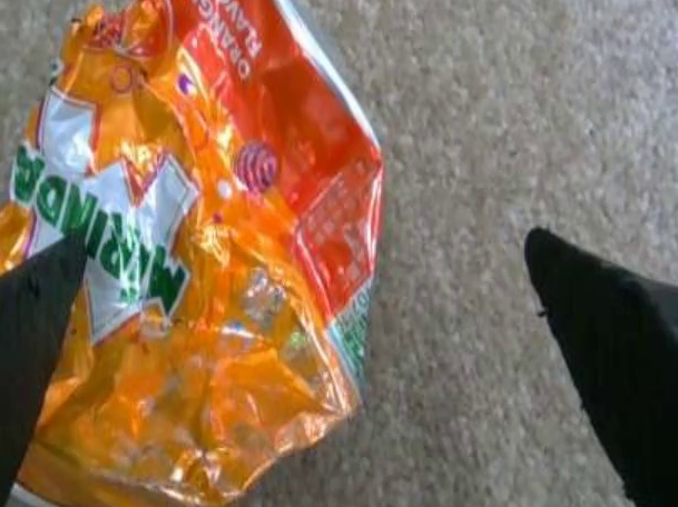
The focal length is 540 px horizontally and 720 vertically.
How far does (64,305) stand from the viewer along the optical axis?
95 mm

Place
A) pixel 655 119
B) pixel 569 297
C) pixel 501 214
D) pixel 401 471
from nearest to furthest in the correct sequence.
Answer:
pixel 569 297 → pixel 401 471 → pixel 501 214 → pixel 655 119

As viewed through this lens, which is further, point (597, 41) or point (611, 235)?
point (597, 41)

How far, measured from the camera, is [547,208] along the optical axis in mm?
176

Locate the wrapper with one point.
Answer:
(197, 242)

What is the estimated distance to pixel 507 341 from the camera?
15.8 centimetres

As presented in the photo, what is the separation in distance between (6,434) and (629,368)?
0.346 ft

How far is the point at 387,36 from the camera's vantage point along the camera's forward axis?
7.27 inches

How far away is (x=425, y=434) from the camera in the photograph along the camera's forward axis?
14.4 centimetres

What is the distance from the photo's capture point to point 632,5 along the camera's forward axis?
21.3 cm

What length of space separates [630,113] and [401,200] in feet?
0.29

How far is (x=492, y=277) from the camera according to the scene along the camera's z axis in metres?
0.16

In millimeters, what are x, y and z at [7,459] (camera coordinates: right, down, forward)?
(-52, 24, 78)

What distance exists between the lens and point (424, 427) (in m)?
0.14

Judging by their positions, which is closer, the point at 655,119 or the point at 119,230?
the point at 119,230

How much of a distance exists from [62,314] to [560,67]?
0.17 metres

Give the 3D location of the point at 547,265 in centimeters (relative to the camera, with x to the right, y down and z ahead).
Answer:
(4.4, 0.2, 12.3)
